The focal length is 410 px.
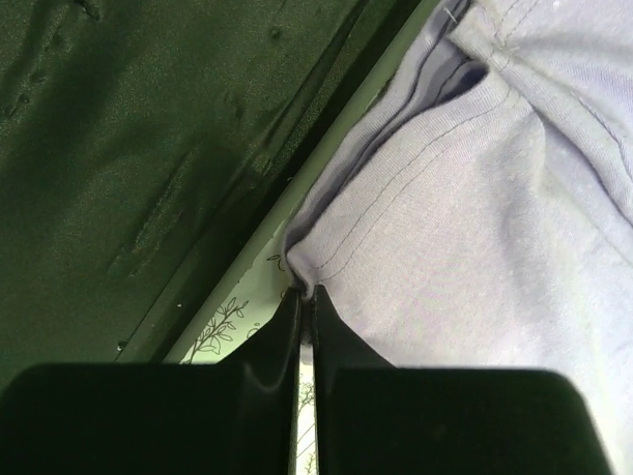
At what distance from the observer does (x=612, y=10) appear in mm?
141

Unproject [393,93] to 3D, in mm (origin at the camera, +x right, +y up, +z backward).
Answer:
(24, 45, -129)

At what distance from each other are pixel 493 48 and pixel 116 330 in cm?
15.3

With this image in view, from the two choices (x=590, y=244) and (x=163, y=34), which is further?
(x=590, y=244)

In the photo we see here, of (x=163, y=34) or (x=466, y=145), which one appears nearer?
(x=163, y=34)

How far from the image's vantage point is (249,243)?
0.457 feet

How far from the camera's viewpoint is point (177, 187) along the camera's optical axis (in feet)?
0.409

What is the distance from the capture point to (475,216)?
156 mm

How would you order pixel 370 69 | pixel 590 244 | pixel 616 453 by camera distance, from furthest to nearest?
pixel 616 453, pixel 590 244, pixel 370 69

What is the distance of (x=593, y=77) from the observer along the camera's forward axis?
144 mm

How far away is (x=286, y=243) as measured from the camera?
0.458ft

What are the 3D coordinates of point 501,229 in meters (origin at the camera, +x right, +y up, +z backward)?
(0.073, 0.003, -0.160)

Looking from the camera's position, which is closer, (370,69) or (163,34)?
(163,34)

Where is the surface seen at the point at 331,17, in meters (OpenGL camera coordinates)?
(0.004, 0.065, -0.119)

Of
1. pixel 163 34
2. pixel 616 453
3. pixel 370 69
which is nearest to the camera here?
pixel 163 34

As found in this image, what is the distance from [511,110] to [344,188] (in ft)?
0.203

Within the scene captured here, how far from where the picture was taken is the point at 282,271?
0.147 meters

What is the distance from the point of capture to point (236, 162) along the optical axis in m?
0.127

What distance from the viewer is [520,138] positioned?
0.141m

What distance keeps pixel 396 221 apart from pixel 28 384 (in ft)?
0.413

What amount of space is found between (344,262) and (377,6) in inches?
3.22

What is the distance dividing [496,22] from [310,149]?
70 millimetres

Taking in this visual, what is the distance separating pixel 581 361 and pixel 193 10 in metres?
0.230
